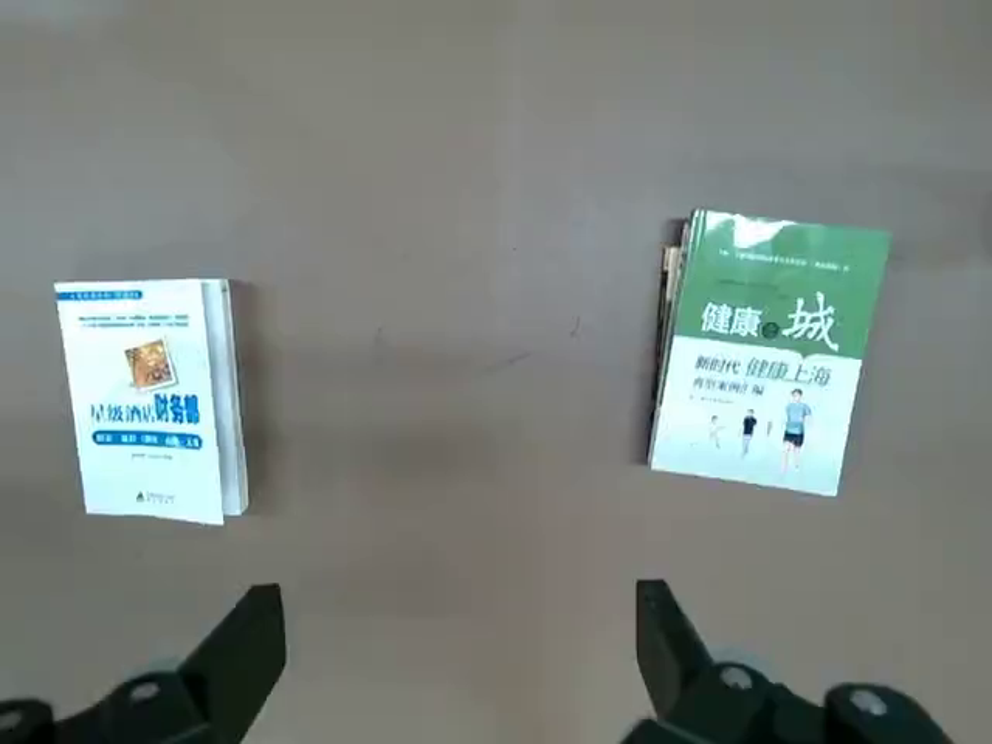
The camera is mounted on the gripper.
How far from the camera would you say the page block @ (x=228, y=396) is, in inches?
About 23.7 inches from the camera.
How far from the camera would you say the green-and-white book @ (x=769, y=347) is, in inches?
About 21.1 inches from the camera.
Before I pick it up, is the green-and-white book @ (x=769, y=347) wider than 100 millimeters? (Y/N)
Y
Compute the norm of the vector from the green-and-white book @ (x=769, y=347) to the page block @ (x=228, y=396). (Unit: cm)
They're about 52.1 centimeters apart.
